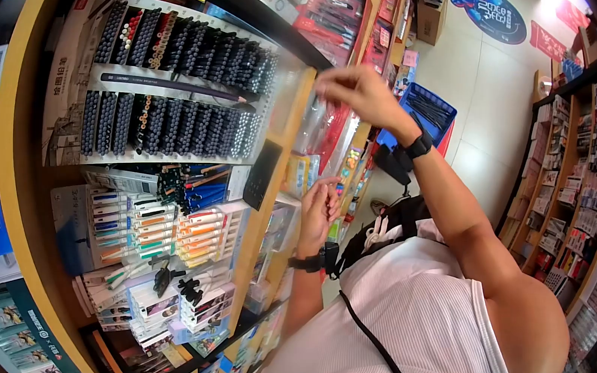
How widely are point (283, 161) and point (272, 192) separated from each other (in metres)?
0.074

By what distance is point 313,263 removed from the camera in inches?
17.92

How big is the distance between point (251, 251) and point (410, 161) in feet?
1.410

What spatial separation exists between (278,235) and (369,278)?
40.9cm

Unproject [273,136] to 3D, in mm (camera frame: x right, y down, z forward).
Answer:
(-54, -109, 494)

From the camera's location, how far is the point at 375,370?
0.142m

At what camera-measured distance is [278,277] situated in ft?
2.754

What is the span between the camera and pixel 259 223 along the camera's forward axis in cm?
53.9

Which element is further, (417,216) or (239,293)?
(239,293)

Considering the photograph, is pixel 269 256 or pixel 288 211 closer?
pixel 288 211

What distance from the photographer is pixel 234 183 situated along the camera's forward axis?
0.497 metres

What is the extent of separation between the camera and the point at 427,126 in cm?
85.2

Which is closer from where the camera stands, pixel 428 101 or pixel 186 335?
pixel 186 335

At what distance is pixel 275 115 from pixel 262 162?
108 mm

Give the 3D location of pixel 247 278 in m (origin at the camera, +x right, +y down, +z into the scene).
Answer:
(-0.141, 0.250, 0.590)

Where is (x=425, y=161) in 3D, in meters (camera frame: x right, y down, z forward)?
(0.185, -0.039, 0.301)

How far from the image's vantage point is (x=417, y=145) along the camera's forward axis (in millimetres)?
291

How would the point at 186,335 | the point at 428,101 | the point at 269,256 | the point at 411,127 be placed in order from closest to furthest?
the point at 411,127 → the point at 186,335 → the point at 269,256 → the point at 428,101

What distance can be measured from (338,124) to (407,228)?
13.32 inches

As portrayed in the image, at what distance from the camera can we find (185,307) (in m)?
0.485

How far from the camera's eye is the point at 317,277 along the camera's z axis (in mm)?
459

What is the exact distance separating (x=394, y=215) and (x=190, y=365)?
0.823 m

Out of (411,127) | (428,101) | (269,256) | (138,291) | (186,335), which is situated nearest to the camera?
(411,127)
